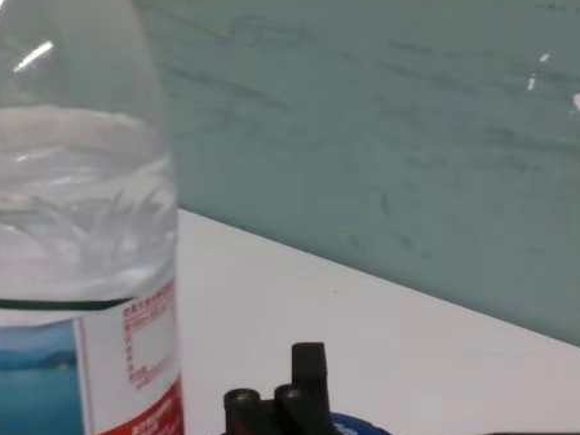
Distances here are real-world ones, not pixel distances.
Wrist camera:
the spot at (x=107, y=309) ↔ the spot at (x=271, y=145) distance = 359 millimeters
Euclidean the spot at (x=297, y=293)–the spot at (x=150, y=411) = 279 millimeters
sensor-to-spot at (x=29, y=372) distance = 167 millimeters
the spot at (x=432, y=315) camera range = 440 millimeters
